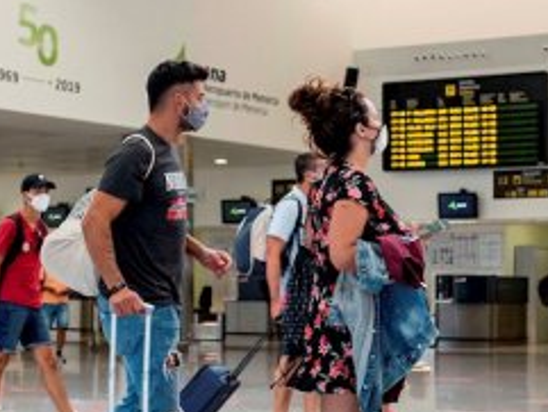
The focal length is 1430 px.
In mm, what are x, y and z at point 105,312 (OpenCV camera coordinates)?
(-638, 407, 5492)

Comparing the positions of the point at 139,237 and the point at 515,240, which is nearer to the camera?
the point at 139,237

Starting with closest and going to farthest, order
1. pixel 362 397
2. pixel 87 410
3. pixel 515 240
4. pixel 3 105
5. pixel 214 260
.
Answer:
1. pixel 362 397
2. pixel 214 260
3. pixel 87 410
4. pixel 3 105
5. pixel 515 240

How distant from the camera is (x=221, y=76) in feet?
69.9

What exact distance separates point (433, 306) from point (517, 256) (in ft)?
6.11

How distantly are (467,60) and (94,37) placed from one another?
22.9ft

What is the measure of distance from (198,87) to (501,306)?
826 inches

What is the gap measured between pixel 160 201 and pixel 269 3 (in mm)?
17085

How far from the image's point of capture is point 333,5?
77.4ft

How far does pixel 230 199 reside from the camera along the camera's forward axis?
26.7 metres

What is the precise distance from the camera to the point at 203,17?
2084cm

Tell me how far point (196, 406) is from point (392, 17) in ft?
51.6

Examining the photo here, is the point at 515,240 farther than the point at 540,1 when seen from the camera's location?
Yes

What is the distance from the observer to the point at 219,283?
2844 cm

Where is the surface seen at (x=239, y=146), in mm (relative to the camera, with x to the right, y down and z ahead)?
(-535, -934, 22752)

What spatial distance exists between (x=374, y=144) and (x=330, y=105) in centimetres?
23

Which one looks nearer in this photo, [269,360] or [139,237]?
[139,237]

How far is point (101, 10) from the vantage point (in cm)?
1923

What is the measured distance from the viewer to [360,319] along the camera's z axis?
479cm

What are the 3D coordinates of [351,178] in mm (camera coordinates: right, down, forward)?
(264, -93, 4886)

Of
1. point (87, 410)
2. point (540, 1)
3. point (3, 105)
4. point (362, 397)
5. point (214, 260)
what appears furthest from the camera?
point (540, 1)

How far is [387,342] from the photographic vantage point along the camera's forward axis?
4.92 metres

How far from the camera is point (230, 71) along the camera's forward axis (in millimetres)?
21494
